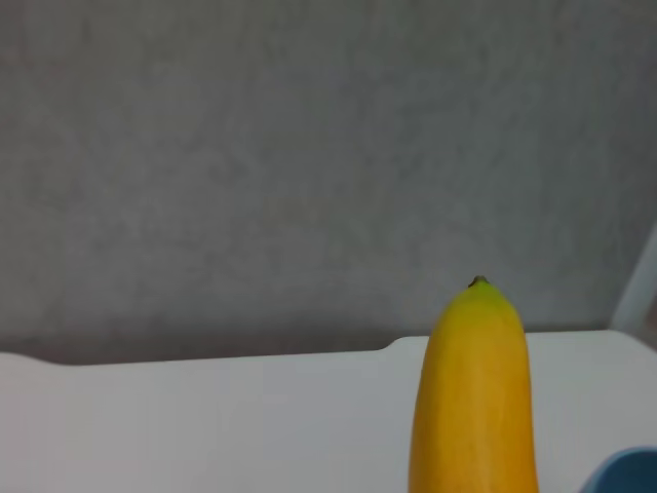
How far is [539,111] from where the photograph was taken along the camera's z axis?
64.7 cm

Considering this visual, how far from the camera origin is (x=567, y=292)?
80.3 centimetres

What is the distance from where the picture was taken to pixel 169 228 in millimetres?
523

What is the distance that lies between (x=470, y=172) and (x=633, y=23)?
0.224 meters

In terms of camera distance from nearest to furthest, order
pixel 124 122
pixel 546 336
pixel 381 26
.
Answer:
pixel 124 122 < pixel 381 26 < pixel 546 336

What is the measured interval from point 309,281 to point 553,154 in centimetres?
30.3

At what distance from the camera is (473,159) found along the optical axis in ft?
2.103

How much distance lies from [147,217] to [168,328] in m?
0.112

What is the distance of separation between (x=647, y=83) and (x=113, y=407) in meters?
0.634

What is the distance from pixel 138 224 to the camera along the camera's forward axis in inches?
20.02

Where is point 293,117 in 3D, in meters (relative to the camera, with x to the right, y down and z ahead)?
(-0.024, -0.112, 0.532)

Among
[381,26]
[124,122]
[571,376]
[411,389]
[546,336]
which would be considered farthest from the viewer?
[546,336]

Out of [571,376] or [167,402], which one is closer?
[167,402]

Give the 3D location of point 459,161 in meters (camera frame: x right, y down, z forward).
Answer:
(0.139, -0.089, 0.634)

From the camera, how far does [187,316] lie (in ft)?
1.866

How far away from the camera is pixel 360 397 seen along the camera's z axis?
1.818 ft

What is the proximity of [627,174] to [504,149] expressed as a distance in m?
0.199

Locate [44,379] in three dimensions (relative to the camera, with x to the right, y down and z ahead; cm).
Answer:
(-20.7, 9.7, 47.2)

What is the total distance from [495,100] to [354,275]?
0.222 metres

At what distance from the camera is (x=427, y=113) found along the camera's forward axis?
0.591m

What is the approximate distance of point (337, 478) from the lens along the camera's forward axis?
0.454m

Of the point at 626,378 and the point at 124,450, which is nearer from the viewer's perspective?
the point at 124,450

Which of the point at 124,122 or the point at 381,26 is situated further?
the point at 381,26
